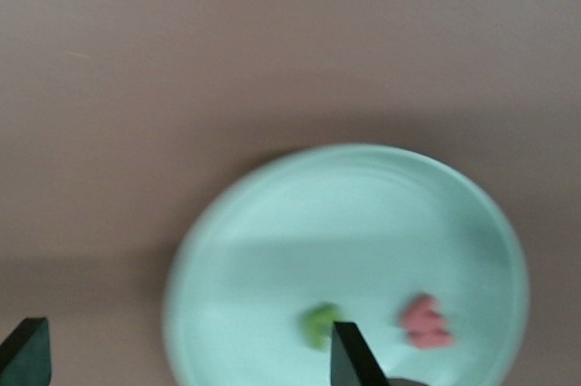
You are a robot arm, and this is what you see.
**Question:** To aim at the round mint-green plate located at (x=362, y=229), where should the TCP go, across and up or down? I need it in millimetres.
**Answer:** right by 90 mm / up by 6 mm

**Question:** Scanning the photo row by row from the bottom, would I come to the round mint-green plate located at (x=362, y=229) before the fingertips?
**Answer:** no

